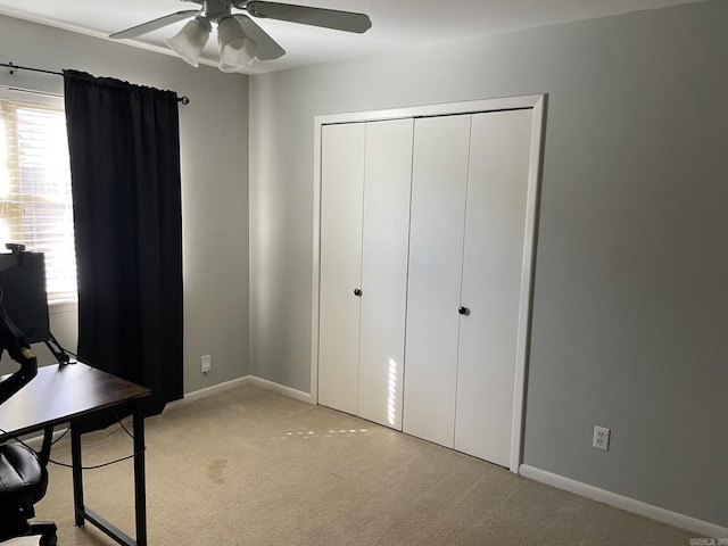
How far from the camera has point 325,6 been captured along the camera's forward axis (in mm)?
2604

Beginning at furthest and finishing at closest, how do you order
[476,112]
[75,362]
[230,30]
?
[476,112], [75,362], [230,30]

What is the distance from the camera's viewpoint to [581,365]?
9.36ft

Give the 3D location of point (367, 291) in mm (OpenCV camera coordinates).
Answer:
(27, 127, 3691)

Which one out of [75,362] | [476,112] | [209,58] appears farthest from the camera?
[209,58]

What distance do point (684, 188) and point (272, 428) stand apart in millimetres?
2743

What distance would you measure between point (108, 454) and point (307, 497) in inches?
49.2

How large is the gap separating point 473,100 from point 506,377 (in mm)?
1576

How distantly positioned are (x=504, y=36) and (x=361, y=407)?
8.20ft

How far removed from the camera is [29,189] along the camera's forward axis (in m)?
3.13

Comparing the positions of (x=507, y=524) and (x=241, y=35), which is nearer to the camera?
(x=241, y=35)

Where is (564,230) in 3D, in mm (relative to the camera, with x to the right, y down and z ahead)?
(1043, -222, 2846)

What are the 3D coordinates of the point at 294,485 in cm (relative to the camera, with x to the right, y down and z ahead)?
(-37, 113, 292)

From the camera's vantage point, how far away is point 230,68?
83.1 inches

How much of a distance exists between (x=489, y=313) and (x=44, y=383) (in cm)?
222

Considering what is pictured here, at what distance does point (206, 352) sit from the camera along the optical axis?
412cm

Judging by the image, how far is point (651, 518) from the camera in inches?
106

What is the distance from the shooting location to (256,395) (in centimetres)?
421

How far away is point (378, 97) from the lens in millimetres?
3514

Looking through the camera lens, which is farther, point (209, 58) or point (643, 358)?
point (209, 58)

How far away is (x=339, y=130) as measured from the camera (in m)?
3.71

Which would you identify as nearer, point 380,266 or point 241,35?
point 241,35

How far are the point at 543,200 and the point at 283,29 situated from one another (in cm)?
168
